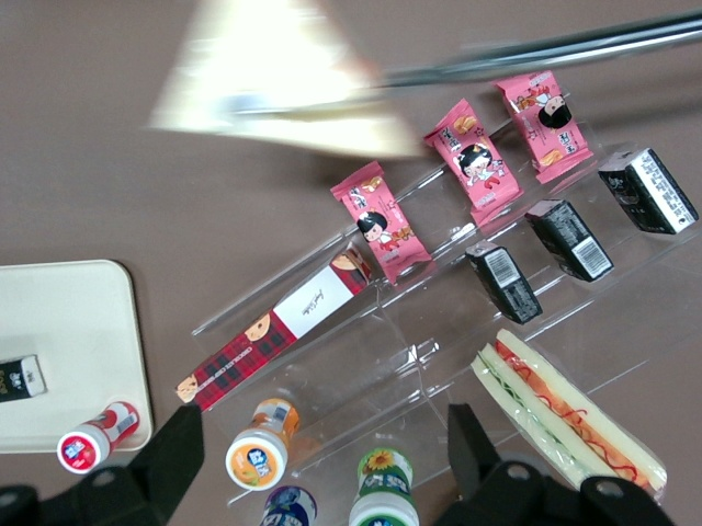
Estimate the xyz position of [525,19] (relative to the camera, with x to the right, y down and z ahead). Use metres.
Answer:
(0.190, -0.274, 0.468)

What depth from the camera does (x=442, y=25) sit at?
0.476 meters

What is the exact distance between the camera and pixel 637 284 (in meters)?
0.497

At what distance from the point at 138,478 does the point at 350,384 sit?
0.455m

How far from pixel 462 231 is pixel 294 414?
28.3cm

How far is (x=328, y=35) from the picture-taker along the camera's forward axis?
489 mm

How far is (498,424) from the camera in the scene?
20.99 inches

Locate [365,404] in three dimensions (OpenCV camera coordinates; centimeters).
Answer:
(1.3, 18.3, 54.7)

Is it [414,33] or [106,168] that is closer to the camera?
[414,33]

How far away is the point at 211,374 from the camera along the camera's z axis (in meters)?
0.441

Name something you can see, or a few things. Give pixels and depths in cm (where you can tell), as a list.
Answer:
- clear stand (378, 352)
- sandwich (570, 422): 30.5 cm

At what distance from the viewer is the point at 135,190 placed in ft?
1.757

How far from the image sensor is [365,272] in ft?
1.410

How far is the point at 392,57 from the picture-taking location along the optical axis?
0.486m

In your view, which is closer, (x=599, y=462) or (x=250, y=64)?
(x=599, y=462)

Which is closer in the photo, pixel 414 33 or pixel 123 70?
pixel 414 33

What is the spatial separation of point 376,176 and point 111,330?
0.412 metres

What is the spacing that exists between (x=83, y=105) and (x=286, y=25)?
0.903 ft
